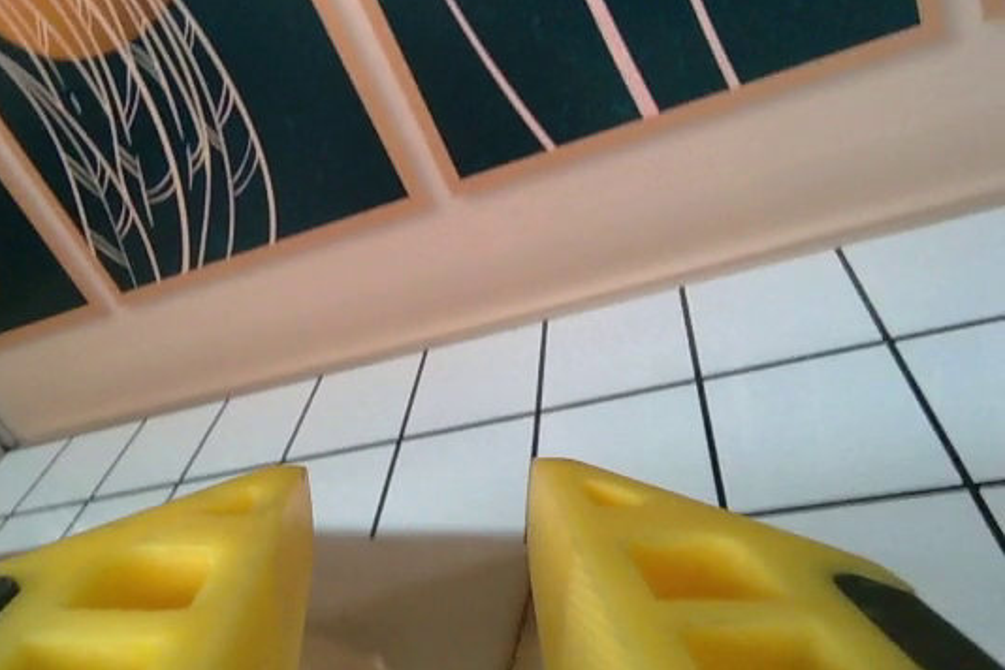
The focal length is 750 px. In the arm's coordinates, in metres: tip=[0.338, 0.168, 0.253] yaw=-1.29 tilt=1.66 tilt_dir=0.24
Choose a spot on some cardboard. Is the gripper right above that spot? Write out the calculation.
Cardboard: pixel (413, 622)
Spot straight below the gripper: below the image
Error right in the image ≈ -0.110 m
Error up in the image ≈ 0.199 m
Image right, in the arm's axes = (cos(yaw), sin(yaw)) = (cos(-1.29), sin(-1.29)) = (0.277, -0.961)
Image up, in the arm's axes = (-sin(yaw), cos(yaw)) = (0.961, 0.277)
Move = error right · image right + error up · image up = -0.110 · (0.277, -0.961) + 0.199 · (0.961, 0.277) = (0.161, 0.161) m
Target = tip + move = (0.338, 0.168) + (0.161, 0.161) = (0.499, 0.329) m
Length of the move = √(0.161² + 0.161²) = 0.228 m
Lined up (within 0.02 m)? 0.228 ≥ 0.02, so no
